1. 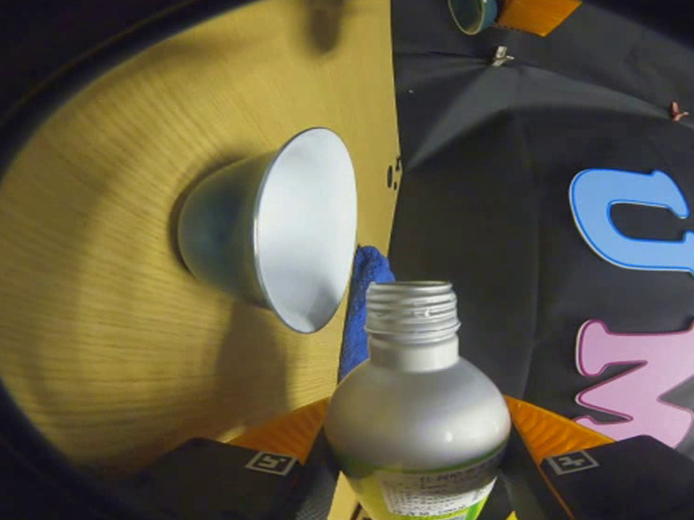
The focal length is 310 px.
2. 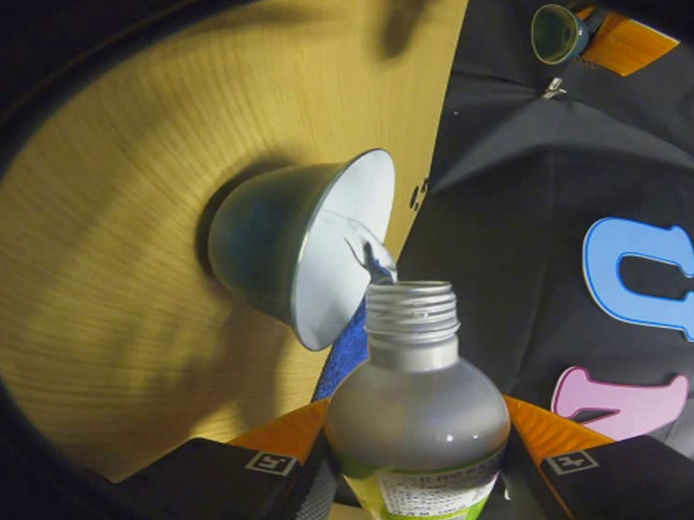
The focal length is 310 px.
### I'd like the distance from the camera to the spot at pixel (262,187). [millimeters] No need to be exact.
Approx. 97 mm.

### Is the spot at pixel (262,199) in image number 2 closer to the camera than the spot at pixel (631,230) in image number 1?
Yep.

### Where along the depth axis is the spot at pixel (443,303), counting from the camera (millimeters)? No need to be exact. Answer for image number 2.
Approx. 89 mm.

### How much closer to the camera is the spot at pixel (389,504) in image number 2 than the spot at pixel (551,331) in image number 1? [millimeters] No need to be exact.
358 mm.

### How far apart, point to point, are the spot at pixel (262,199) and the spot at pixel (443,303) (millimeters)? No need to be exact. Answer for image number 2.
Approx. 67 mm.

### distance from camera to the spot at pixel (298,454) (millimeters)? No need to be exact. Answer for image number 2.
Approx. 81 mm.

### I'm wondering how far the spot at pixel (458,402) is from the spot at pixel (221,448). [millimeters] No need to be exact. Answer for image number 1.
Approx. 79 mm.

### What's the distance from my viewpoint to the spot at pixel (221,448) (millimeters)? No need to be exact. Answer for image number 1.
Approx. 75 mm.

